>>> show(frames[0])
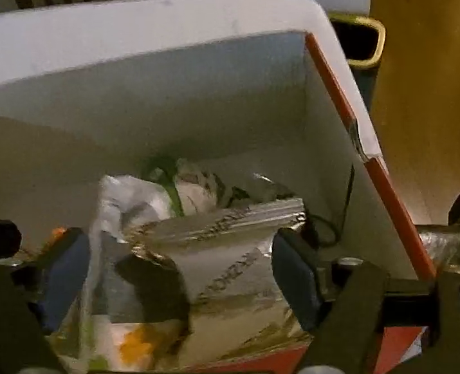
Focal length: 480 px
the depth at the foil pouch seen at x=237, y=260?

237 millimetres

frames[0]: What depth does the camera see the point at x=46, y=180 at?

378 millimetres

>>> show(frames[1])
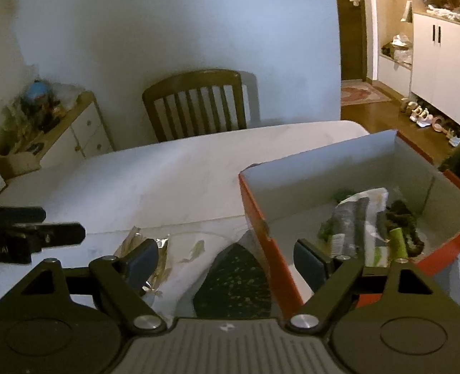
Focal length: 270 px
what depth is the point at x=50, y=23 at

926 millimetres

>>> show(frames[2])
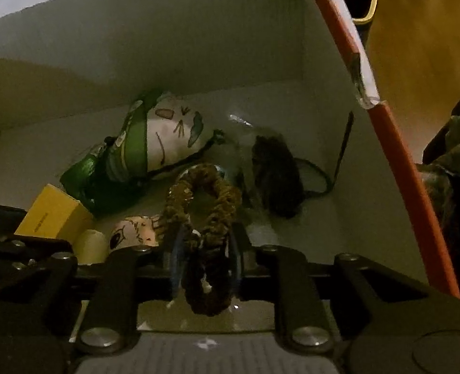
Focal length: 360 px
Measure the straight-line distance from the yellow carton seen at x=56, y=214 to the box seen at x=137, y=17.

137 millimetres

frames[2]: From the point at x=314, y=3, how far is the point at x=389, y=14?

1603 millimetres

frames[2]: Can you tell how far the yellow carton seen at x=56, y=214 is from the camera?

202 millimetres

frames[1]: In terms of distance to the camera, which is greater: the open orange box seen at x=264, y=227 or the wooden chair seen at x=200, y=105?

The wooden chair

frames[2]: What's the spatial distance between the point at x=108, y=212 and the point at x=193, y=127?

81 millimetres

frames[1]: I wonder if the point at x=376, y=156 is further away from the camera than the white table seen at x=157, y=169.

No

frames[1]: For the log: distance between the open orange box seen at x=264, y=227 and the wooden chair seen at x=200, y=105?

1046 millimetres

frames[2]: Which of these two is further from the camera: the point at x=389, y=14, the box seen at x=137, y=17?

The point at x=389, y=14

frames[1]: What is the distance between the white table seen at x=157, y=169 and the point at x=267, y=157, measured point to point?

251 millimetres

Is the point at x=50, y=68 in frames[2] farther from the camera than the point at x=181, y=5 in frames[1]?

No

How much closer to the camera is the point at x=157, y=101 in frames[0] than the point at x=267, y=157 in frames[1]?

220 millimetres

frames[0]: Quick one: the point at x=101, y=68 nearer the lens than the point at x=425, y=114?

Yes

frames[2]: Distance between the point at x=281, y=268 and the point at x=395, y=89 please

1355 millimetres

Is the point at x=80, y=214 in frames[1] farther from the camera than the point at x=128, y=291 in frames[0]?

Yes

